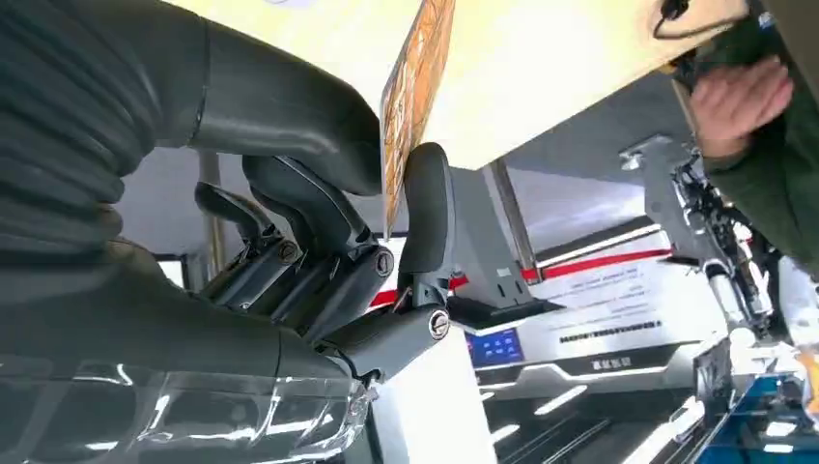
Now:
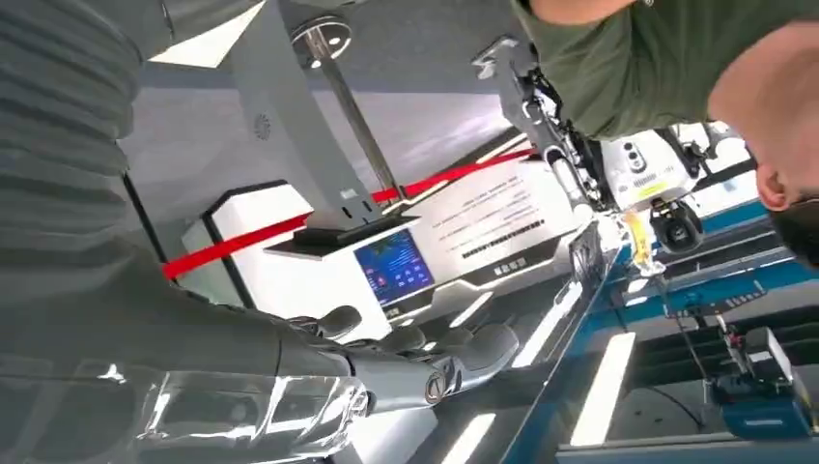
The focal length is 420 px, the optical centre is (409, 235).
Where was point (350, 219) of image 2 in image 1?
[503, 298]
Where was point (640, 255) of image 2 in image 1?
[815, 404]
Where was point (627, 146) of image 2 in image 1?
[811, 280]
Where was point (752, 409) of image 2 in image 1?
out of view
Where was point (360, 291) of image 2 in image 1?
[457, 353]
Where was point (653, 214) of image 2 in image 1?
out of view
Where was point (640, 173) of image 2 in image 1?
out of view
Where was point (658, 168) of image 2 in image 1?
out of view
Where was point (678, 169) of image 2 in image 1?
out of view
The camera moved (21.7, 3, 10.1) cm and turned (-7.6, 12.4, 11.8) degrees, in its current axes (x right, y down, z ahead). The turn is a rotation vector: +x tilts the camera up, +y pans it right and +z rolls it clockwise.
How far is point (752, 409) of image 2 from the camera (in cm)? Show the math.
In image 1: out of view, so can't triangulate
Estimated depth ≈ 181.8 cm
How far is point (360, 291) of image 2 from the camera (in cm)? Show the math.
In image 1: (457, 353)
Lens distortion: small
With the camera's turn undone = (457, 353) rotated by (7.6, -12.4, -11.8) degrees = (383, 292)
Parallax in x = 383 − 360 = 23 px
Pixels from centre = 383 − 409 = -26 px
Depth = (focal length × move right − pixels from centre × move ahead) / parallax = (420 × 21.7 − (-26) × 10.1) / 23 = (9114 − (-262.6)) / 23 = 9376.6 / 23 = 407.7 cm
